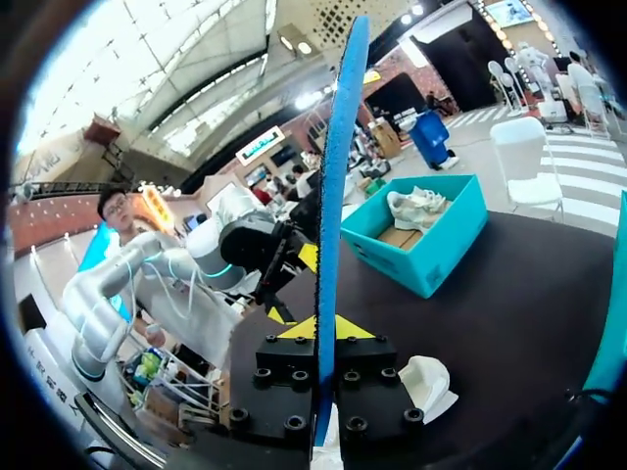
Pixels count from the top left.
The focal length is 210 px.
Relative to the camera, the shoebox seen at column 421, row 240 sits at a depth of 1.2 feet.
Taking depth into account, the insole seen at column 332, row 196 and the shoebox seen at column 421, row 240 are 1.1 feet apart.
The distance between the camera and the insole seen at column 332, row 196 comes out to 0.2 feet.
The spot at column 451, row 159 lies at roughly 8.5 feet from the camera.
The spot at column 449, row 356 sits 0.9 feet from the camera.
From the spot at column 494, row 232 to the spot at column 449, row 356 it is 1.1 feet.
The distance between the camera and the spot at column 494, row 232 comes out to 1.3 feet.
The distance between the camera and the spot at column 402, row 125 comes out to 8.8 feet.
